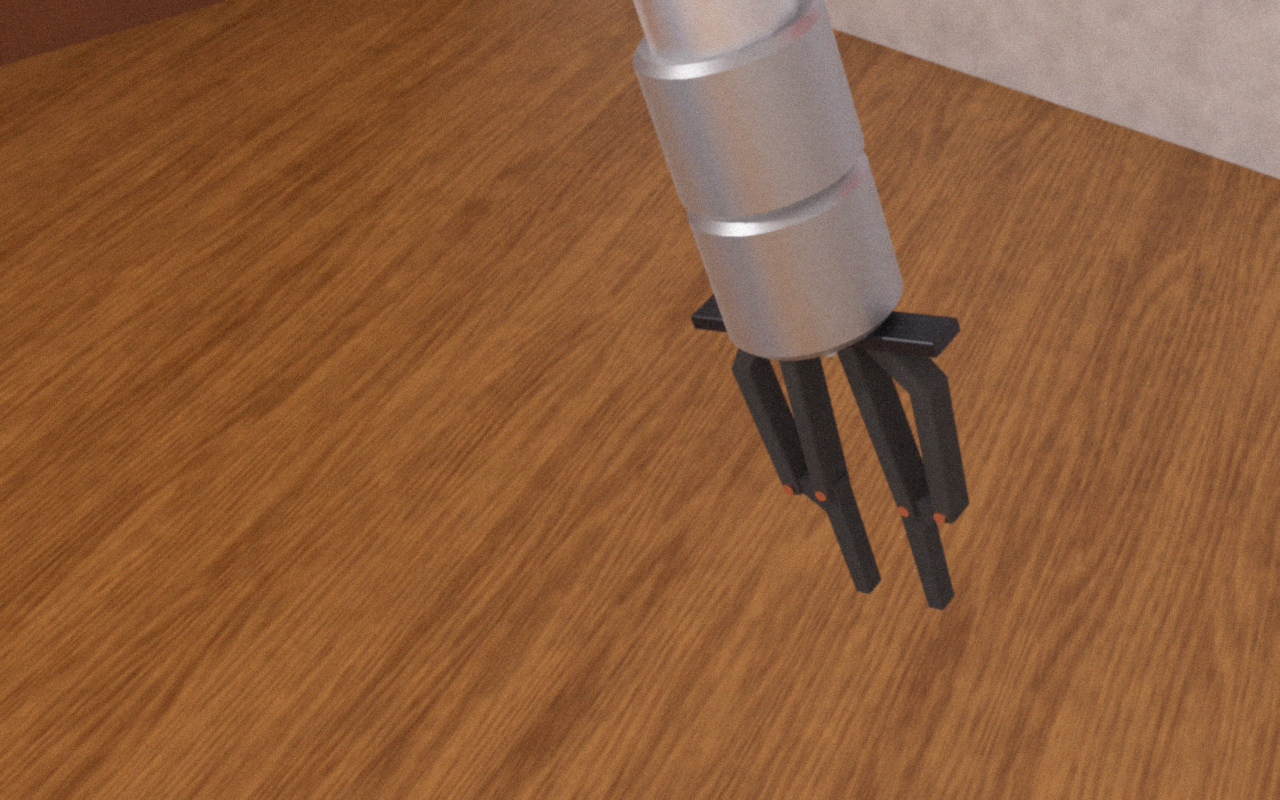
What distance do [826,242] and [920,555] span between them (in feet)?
0.464

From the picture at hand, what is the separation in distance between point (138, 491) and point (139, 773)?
0.521 metres

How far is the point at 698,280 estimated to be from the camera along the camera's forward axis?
263.1 centimetres

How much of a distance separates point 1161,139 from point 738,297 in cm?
247.4

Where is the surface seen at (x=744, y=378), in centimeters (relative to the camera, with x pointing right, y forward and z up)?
(3.8, 67.4, 0.8)

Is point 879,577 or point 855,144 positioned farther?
point 879,577

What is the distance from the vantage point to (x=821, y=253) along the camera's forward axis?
594 millimetres

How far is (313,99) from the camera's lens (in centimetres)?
333.8

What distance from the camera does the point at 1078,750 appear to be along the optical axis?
1.756 metres

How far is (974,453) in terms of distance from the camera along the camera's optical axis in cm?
220.2

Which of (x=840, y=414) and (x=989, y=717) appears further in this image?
(x=840, y=414)

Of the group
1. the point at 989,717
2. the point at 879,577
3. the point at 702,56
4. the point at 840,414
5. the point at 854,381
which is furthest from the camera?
the point at 840,414

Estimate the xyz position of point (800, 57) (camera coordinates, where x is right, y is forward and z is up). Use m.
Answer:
(0.049, 0.565, 0.104)

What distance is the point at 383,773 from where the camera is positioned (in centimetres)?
179.9

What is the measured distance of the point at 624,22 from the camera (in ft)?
11.694

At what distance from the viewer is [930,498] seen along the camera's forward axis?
65.8 centimetres

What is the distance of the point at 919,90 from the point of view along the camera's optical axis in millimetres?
3169

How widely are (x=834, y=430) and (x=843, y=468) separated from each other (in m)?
0.018

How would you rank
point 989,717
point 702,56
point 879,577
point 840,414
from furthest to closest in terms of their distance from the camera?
point 840,414 > point 989,717 > point 879,577 > point 702,56

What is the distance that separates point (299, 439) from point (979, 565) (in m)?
0.869

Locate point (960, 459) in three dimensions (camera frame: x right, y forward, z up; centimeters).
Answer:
(11.1, 64.6, -2.1)

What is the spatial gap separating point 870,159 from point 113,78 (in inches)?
58.44

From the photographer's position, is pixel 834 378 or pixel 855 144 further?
pixel 834 378
